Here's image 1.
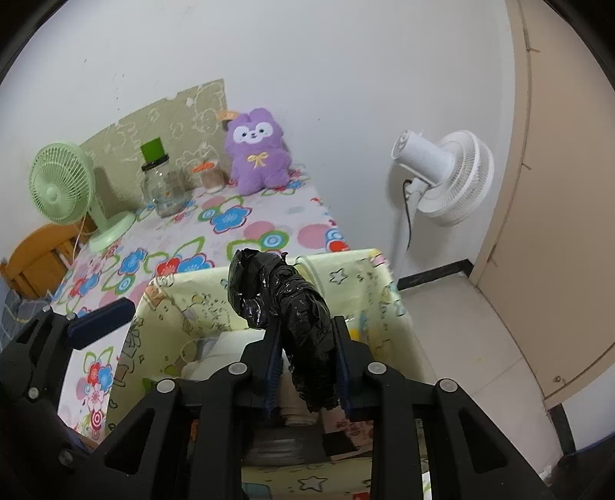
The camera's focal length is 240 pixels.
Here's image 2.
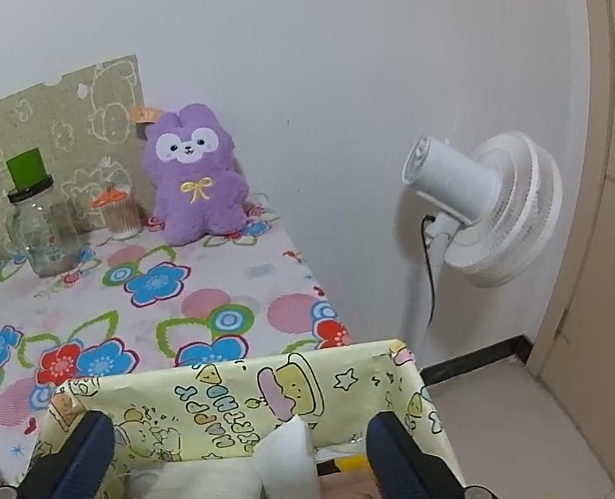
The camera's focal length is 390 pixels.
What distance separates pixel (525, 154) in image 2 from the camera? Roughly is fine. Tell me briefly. Maybe 56 cm.
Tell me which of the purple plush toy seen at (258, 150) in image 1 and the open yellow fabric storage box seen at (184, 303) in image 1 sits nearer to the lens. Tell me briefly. The open yellow fabric storage box is in front.
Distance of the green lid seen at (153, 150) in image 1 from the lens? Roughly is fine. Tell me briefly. Estimated at 40 cm.
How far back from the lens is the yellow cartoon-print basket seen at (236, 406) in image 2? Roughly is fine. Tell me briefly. Looks like 19 cm.
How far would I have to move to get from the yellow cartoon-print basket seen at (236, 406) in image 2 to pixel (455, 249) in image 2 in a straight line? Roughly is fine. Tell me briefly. That's roughly 57 cm.
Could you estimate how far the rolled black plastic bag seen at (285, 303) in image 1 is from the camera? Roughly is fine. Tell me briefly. Maybe 11 cm.
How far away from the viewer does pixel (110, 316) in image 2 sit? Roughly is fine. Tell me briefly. Pixel (110, 316) in image 2 sits about 39 cm away.
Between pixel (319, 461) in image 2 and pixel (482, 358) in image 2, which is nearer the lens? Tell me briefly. Pixel (319, 461) in image 2 is closer.
